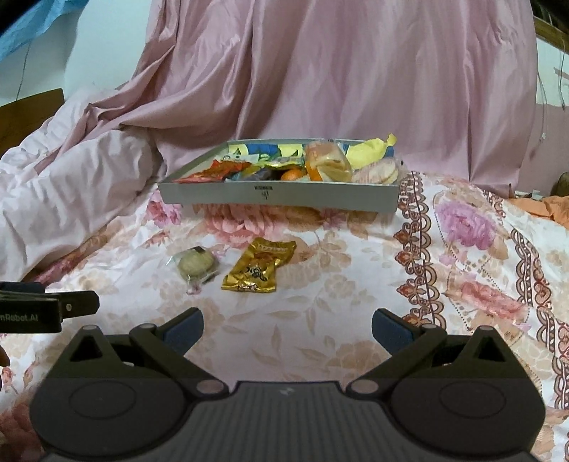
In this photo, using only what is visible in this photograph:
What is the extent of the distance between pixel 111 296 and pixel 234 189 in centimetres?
21.5

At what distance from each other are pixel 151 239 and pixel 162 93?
1.402 ft

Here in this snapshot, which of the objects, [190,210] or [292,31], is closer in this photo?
[190,210]

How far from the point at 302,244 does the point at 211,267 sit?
0.403ft

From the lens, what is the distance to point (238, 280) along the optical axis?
11.66 inches

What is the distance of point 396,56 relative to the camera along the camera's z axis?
436 mm

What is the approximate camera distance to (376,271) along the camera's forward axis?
299mm

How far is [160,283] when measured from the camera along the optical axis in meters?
0.30

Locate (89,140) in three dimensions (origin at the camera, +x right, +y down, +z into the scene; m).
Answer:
(-0.384, -0.206, 0.372)

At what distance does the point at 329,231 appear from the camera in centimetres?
35.9

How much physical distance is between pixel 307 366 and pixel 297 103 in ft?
1.98

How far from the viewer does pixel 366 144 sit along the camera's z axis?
47.4cm

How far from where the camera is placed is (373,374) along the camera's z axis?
0.06 m

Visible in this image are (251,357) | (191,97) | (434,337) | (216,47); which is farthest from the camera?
(216,47)

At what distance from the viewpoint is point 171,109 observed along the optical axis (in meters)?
0.44

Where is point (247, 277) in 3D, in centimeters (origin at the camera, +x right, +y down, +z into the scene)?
(-4.6, 3.5, 29.6)

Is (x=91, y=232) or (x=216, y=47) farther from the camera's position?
(x=216, y=47)

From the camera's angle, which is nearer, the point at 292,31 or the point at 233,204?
the point at 233,204

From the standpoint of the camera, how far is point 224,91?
0.50m

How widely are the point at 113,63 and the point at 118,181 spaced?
0.81m

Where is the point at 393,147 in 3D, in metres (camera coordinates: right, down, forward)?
(0.187, -0.176, 0.419)

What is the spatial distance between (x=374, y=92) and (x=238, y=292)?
0.52 meters

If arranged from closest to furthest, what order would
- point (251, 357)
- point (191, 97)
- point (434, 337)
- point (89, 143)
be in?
point (434, 337) < point (251, 357) < point (89, 143) < point (191, 97)
